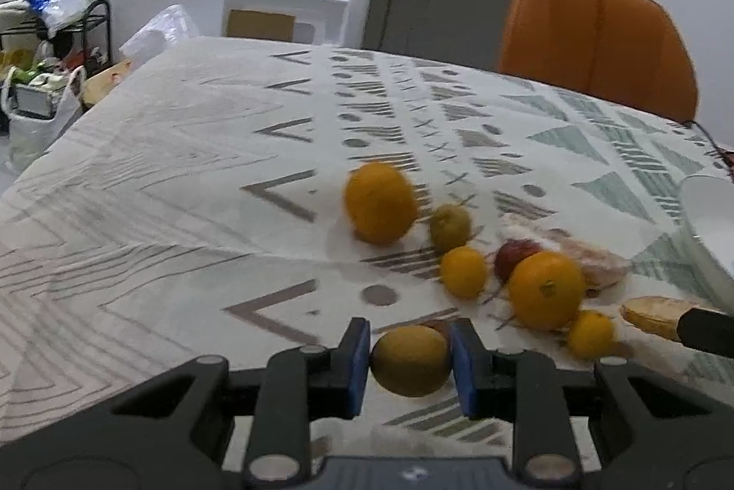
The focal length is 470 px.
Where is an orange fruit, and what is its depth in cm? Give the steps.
Pixel: (380, 202)
Opposite edges: (363, 164), (397, 240)
Apparent size = √((397 − 363)² + (240 − 164)²) = 83 px
Physical size ≈ 4.3 cm
Depth = focal length × physical size / apparent size = 470 × 4.3 / 83 = 24.3 cm
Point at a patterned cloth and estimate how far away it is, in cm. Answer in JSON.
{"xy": [183, 225], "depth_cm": 22.5}
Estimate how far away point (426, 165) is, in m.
0.315
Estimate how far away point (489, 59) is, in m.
1.712
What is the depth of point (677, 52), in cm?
79.1
